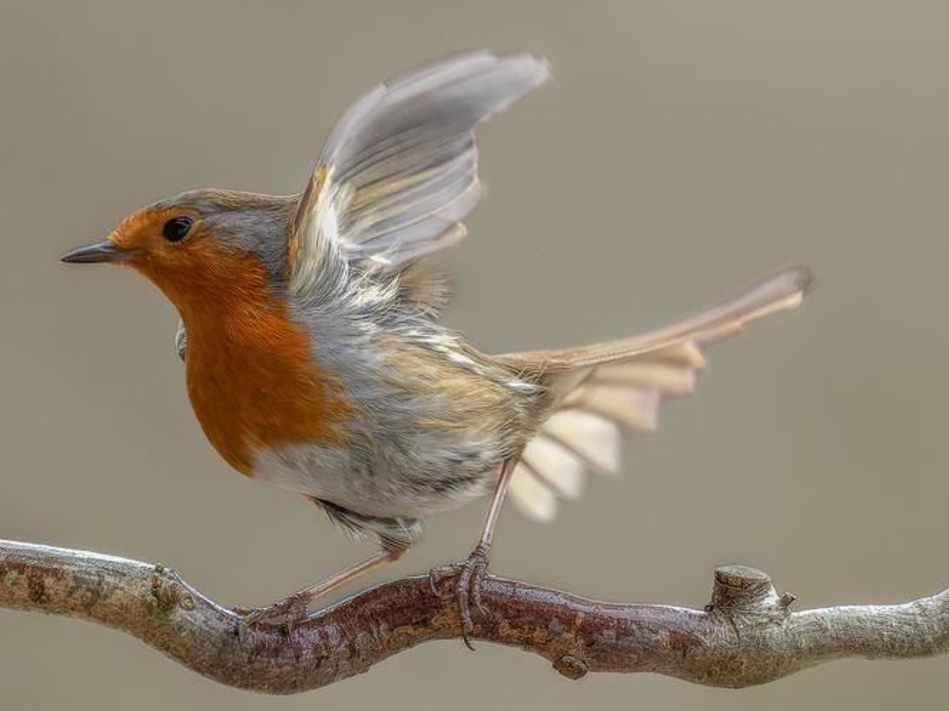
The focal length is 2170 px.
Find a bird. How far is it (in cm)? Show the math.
Pixel: (378, 336)
Edges: (126, 216), (653, 428)
Size in pixels = sqrt((653 - 126)^2 + (428 - 216)^2) = 568 px
Actual size: about 9.8 cm
Distance from the camera = focal length * actual size / size in pixels = 2170 * 9.8 / 568 = 37.4 cm
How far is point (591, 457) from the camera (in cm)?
42.1
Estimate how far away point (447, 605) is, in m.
0.372
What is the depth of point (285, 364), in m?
0.368
